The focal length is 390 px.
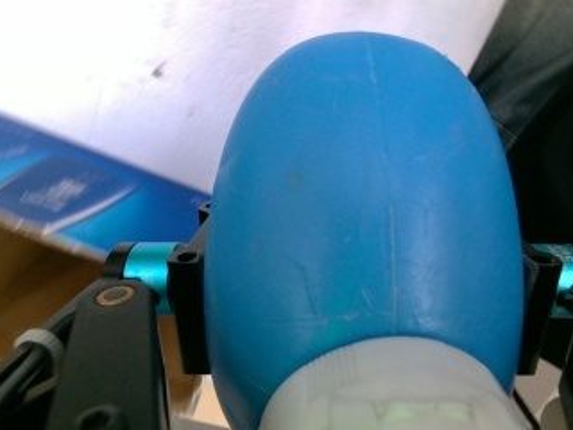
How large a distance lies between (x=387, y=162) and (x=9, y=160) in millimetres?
300

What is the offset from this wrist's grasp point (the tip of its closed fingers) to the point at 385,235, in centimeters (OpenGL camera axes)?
(-0.1, 0.4, 5.0)

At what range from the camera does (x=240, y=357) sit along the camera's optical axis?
0.218 ft

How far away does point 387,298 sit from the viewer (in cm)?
6.1

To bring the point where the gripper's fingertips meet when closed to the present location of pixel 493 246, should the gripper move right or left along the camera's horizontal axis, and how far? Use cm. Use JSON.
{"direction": "right", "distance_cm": 1.9}

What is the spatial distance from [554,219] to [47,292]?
1.557ft

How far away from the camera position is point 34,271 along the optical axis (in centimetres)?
32.0

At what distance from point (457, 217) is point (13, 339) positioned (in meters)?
0.287

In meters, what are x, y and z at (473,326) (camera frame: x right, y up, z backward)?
(0.031, -0.018, -0.062)

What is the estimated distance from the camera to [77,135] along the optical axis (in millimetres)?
358

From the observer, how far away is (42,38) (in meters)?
0.331

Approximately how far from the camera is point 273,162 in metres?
0.070

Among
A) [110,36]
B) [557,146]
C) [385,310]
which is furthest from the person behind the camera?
[557,146]

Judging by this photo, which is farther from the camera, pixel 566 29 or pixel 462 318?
pixel 566 29

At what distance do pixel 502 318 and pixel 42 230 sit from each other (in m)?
0.228

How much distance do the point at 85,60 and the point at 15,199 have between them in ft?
0.521

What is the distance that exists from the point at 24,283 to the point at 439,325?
330 mm

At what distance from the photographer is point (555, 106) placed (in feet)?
1.321

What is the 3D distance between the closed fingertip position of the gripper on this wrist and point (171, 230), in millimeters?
196

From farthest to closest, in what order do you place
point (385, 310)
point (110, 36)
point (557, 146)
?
point (557, 146) > point (110, 36) > point (385, 310)

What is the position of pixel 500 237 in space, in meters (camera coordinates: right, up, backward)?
(0.038, -0.004, -0.067)

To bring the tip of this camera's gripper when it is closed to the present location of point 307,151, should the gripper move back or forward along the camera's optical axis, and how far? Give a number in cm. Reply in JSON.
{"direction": "back", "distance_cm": 4.5}

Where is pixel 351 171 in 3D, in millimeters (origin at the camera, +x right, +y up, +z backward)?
(11, 7, -66)

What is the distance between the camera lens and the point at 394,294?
0.200 ft

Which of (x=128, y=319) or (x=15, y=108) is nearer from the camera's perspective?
(x=128, y=319)

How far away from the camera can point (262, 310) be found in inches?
2.54

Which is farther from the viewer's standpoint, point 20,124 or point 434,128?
point 20,124
